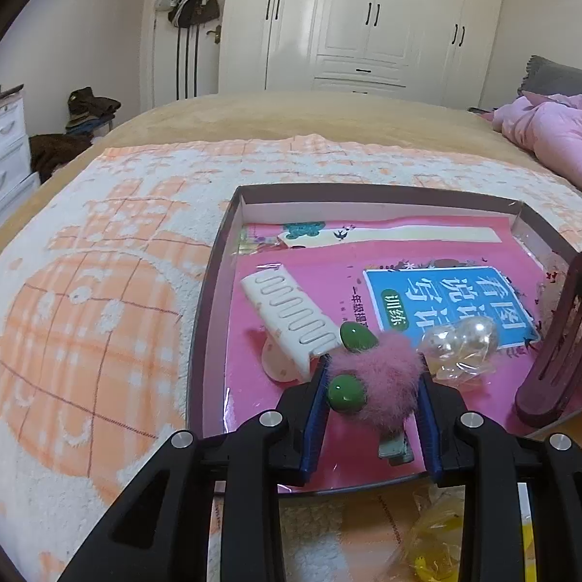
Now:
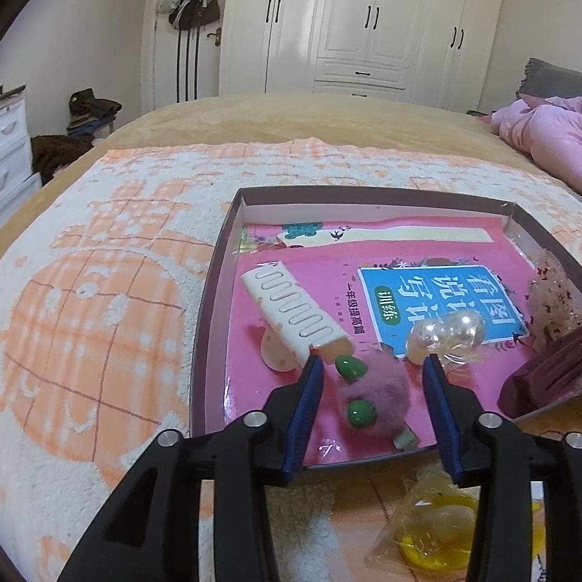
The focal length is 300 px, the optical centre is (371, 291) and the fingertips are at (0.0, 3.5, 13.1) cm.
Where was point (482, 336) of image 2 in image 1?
[496, 343]
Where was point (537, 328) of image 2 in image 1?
[547, 333]
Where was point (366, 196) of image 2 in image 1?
[370, 194]
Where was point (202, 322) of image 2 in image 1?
[199, 328]
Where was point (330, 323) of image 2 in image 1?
[333, 329]
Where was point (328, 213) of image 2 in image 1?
[331, 212]
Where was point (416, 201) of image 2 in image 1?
[422, 199]
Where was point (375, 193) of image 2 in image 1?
[379, 191]
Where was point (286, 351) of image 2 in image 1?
[284, 359]
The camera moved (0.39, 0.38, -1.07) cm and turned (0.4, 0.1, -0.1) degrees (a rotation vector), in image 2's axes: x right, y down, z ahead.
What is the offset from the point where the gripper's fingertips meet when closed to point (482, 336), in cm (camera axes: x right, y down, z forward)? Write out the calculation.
Match in image 1: (496, 343)
Lens distortion: too large to triangulate
Estimated depth ~ 15.9 cm
Right of the camera ~ 6.3 cm
Down from the camera ~ 2.5 cm
From the fingertips = (right, down, depth) - fingertips = (6.3, 2.5, 15.9) - (0.0, 3.5, 13.1) = (6.3, -1.0, 2.8) cm
Between the fingers? no
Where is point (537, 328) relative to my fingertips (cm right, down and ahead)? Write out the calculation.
Match in image 1: (547, 333)
Lens distortion: too large to triangulate
Estimated depth ~ 19.2 cm
Right of the camera ~ 12.0 cm
Down from the camera ~ 2.7 cm
From the fingertips = (right, down, depth) - fingertips = (12.0, 2.7, 19.2) - (0.0, 3.5, 13.1) = (12.0, -0.8, 6.1) cm
Between the fingers? no
